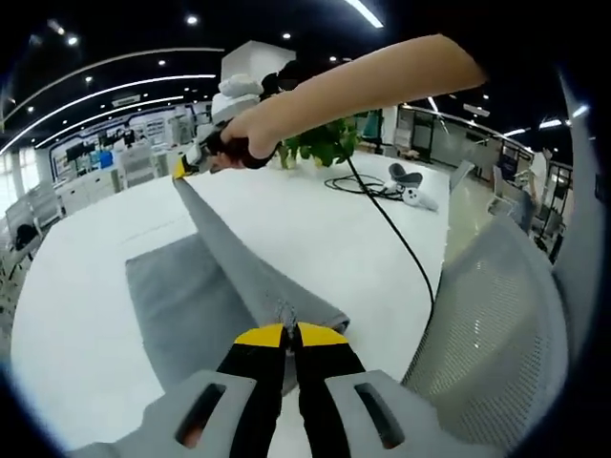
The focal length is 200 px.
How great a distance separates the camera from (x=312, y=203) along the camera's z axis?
572 millimetres

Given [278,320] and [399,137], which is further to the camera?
[399,137]

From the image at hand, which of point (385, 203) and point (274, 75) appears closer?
point (385, 203)

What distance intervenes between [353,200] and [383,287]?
365mm

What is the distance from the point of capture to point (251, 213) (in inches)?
19.87

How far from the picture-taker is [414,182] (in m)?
0.728

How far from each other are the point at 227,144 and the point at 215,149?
19 mm

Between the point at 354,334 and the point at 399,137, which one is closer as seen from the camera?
the point at 354,334

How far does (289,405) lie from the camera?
146 millimetres

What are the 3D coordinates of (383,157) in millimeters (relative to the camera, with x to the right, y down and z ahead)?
(706, -625, 1523)

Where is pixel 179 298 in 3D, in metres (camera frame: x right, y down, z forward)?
(-0.180, 0.099, 0.253)

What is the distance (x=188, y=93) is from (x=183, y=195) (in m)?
6.384

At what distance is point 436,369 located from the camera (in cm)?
15.9

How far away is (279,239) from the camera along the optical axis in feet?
1.318

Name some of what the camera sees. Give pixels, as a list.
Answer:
- mesh chair [487,324]

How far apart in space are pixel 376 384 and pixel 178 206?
0.644 meters

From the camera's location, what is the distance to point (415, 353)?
7.46 inches

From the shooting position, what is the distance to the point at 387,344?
207 mm
